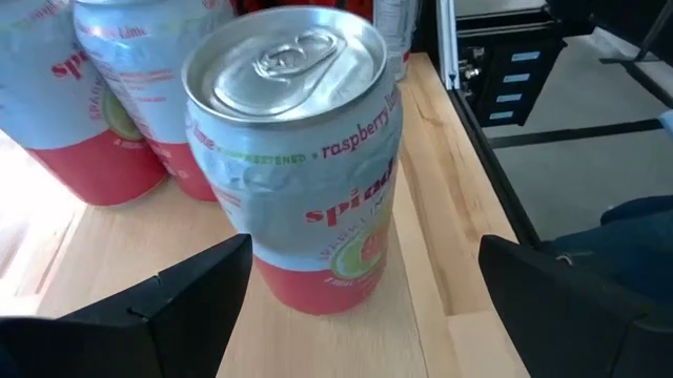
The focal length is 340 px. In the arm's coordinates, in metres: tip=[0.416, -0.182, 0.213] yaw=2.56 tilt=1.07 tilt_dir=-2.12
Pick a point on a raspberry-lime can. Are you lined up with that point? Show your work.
Raspberry-lime can: at (305, 158)
Going straight down, the gripper lands at: (369, 329)
Gap right in the picture ≈ -0.016 m
Gap up in the picture ≈ 0.005 m
Picture right, in the arm's axes = (cos(yaw), sin(yaw)) = (cos(2.56), sin(2.56)) = (-0.836, 0.549)
Picture up, in the arm's axes = (-sin(yaw), cos(yaw)) = (-0.549, -0.836)
Move = gap right × picture right + gap up × picture up = -0.016 × (-0.836, 0.549) + 0.005 × (-0.549, -0.836) = (0.011, -0.013) m
New position = tip + move = (0.416, -0.182) + (0.011, -0.013) = (0.427, -0.195) m
Length of the move = √(0.011² + (-0.013)²) = 0.017 m
Lined up (within 0.02 m)? 0.017 < 0.02, so yes
